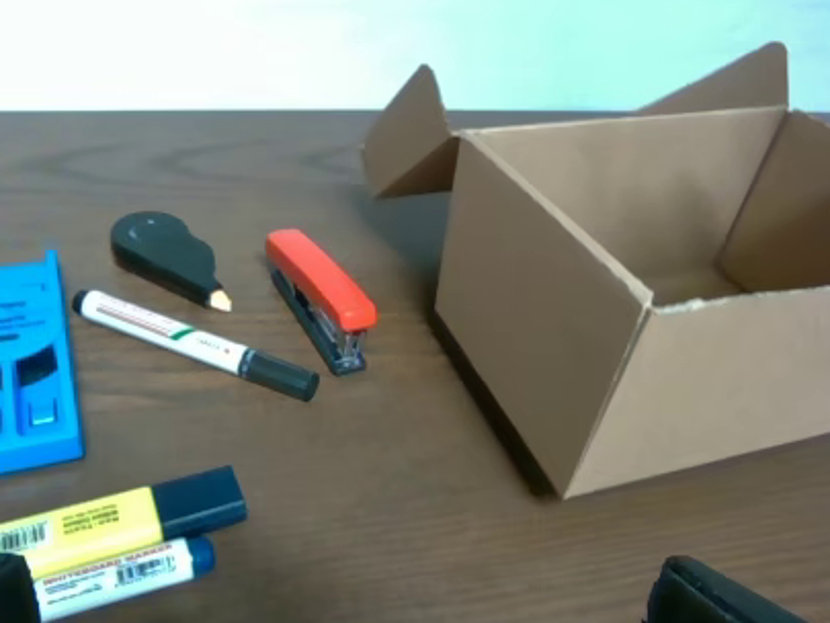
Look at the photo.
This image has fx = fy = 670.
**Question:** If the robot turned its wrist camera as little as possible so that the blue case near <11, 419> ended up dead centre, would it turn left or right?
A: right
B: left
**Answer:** B

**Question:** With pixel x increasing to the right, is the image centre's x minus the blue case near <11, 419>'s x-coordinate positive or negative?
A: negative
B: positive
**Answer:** B

